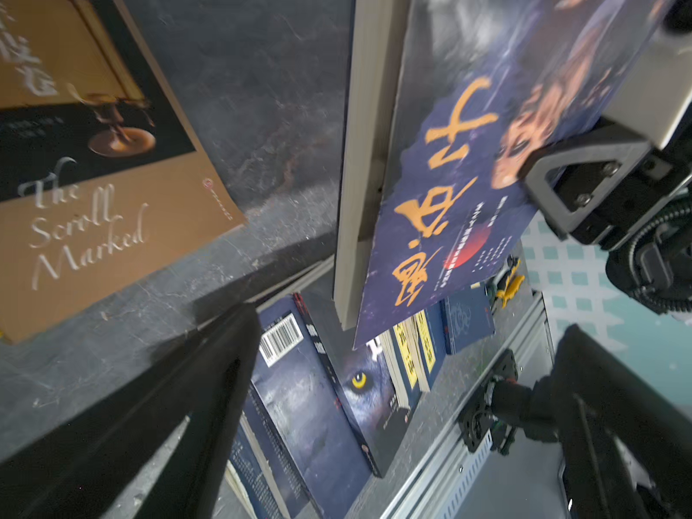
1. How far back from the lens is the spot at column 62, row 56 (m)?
0.186 metres
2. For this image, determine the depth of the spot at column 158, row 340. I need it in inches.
8.8 inches
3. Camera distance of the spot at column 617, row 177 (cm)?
17.4 centimetres
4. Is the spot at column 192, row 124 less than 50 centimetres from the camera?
Yes
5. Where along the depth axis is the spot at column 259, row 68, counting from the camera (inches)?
10.8 inches
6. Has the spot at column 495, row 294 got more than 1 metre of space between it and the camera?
No
